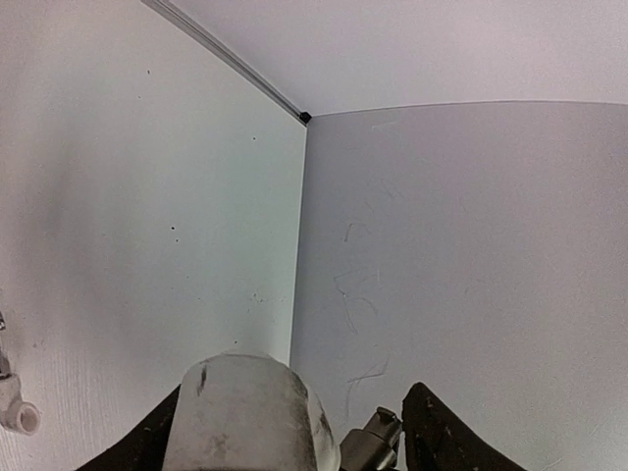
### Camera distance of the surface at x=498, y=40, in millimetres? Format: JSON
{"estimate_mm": 450}

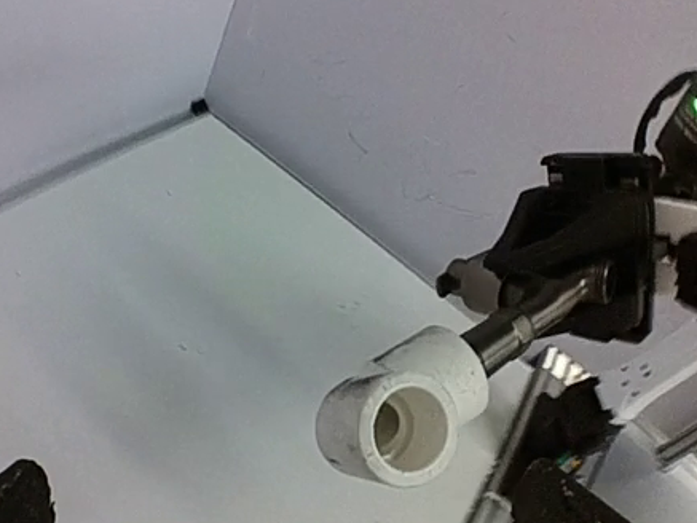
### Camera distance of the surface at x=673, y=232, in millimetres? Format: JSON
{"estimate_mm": 236}

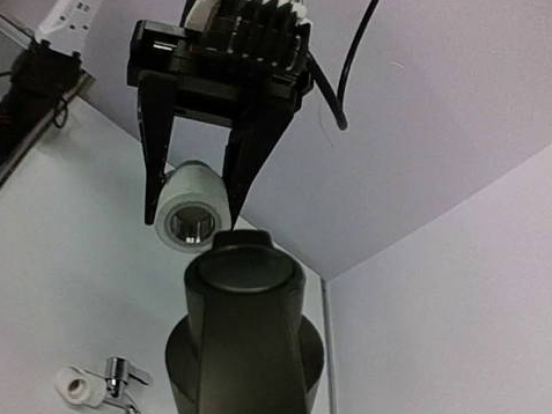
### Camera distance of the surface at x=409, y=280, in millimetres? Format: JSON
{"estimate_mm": 855}

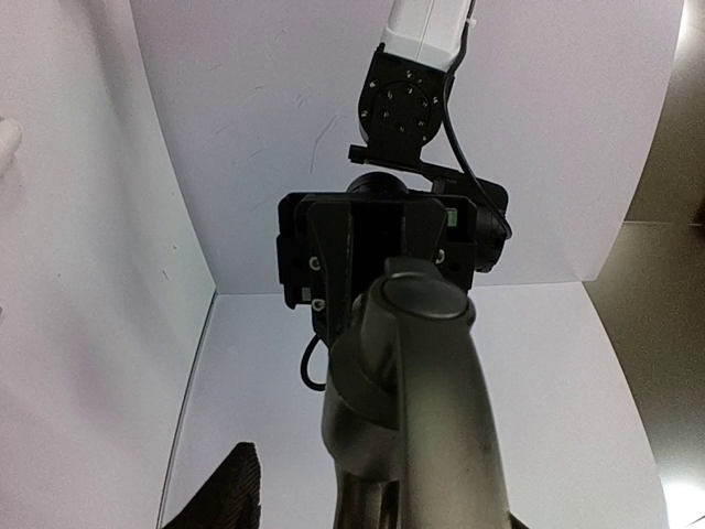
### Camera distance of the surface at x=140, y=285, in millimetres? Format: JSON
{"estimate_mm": 527}

